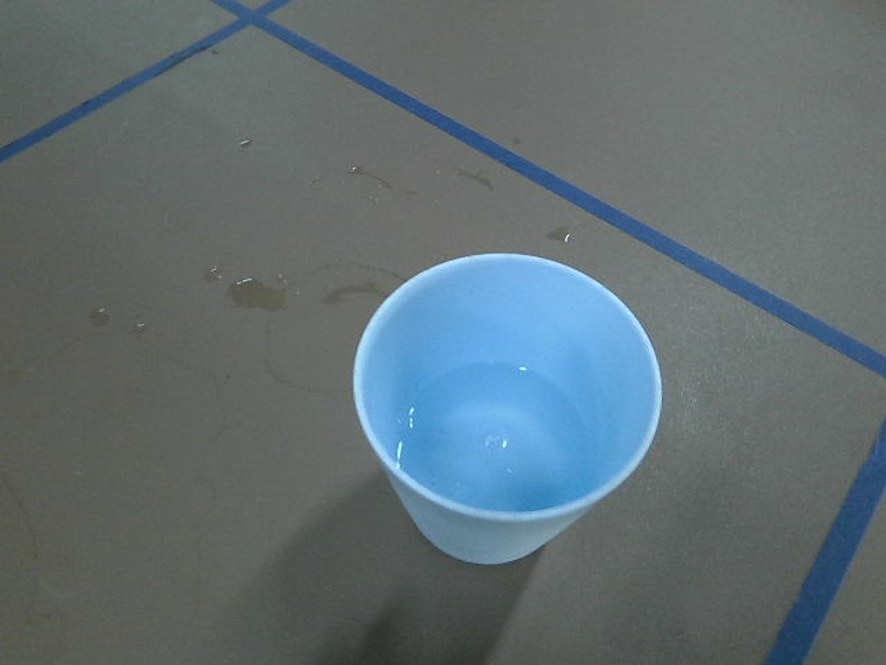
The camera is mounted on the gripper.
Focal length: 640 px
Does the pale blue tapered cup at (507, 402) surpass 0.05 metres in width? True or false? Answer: True.
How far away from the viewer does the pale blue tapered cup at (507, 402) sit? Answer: 23 centimetres.
